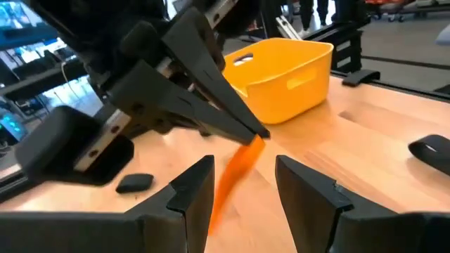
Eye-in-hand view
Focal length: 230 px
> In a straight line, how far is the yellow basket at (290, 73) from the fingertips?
0.220 meters
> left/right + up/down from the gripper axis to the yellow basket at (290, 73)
right by 0.071 meters; up by 0.022 meters
